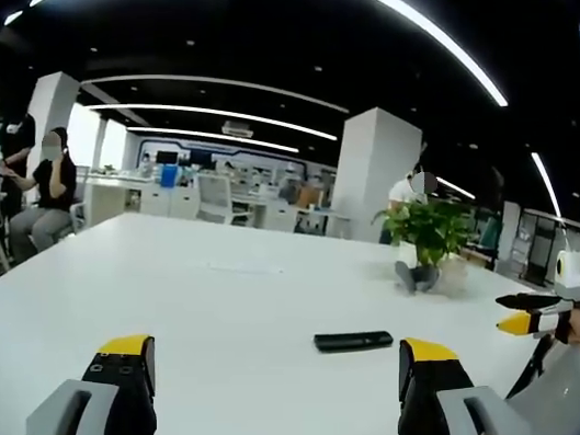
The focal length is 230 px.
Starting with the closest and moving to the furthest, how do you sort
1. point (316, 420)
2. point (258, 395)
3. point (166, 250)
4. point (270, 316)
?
1. point (316, 420)
2. point (258, 395)
3. point (270, 316)
4. point (166, 250)

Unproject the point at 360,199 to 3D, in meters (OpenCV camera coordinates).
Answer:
(1.025, -0.257, 3.273)

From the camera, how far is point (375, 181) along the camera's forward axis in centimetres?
319.7

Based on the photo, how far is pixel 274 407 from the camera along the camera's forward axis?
20.1 centimetres

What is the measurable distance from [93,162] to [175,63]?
2945 mm

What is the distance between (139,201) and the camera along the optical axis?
2547mm

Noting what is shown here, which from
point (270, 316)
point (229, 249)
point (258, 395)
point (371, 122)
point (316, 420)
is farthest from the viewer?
point (371, 122)

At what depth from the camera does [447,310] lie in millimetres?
515

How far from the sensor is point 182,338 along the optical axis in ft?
0.934

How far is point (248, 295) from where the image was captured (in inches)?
18.58

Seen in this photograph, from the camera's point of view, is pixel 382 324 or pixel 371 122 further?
pixel 371 122

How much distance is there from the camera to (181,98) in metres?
3.678

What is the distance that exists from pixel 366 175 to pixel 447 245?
2.696 metres

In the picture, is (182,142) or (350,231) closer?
(350,231)

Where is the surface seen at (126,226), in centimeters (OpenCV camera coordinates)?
(-63.8, 3.0, 74.4)

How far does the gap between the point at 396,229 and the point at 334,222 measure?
2.611m

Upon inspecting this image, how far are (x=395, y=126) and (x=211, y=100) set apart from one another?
3.298 m

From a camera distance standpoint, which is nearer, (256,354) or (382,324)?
(256,354)

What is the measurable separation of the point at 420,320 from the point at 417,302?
0.112 metres

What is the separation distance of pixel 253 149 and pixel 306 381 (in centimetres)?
489.8

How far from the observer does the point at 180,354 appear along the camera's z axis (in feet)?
0.821

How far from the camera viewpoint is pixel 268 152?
190.30 inches

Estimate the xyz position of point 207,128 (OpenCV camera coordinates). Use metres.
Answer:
(-1.801, -1.984, 4.645)
